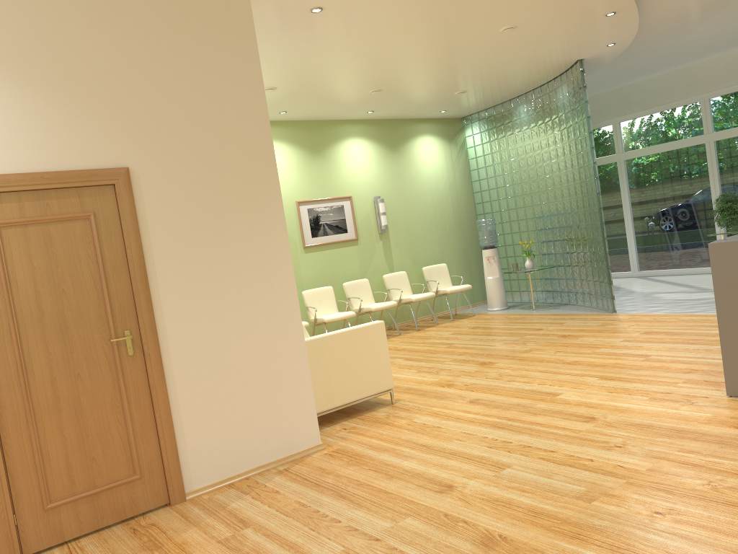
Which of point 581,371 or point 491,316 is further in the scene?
point 491,316

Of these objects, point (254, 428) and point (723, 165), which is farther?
point (723, 165)

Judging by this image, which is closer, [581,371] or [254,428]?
[254,428]

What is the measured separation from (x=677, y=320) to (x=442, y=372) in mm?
2951

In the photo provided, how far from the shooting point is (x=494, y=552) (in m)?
2.84

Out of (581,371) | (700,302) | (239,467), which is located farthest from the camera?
(700,302)

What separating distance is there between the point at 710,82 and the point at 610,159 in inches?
86.6

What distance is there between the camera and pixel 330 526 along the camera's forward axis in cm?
336

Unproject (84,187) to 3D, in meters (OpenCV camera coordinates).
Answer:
(-1.69, -0.53, 3.80)

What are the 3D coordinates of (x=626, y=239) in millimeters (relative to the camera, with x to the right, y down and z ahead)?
(4889, -704, 12127)

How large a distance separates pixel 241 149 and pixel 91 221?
3.66 feet

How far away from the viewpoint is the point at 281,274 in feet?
14.9

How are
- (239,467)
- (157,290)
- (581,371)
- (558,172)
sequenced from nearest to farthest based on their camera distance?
1. (157,290)
2. (239,467)
3. (581,371)
4. (558,172)

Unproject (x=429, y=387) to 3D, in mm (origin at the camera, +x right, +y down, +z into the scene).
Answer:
(565, 1040, 6006)

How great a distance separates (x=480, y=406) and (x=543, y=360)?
1.54 m

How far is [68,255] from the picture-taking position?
12.2 ft

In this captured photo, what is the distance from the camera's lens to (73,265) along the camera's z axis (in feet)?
12.3

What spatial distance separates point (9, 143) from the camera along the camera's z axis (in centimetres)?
356

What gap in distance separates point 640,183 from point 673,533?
1008 cm

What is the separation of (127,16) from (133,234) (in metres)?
1.37

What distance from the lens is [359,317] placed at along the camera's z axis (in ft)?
32.5

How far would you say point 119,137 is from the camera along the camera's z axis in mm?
3915

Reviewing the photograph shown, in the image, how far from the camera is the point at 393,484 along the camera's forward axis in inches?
150
